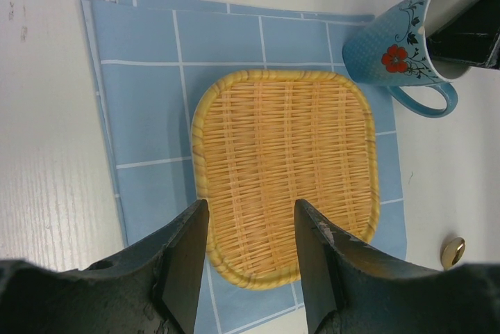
If I nudge the mug horizontally to increase its separation from the gripper, does it move left or right?
Right

As the wrist camera sees it, which direction, left or right, takes the gripper away from contact with the mug?
Left

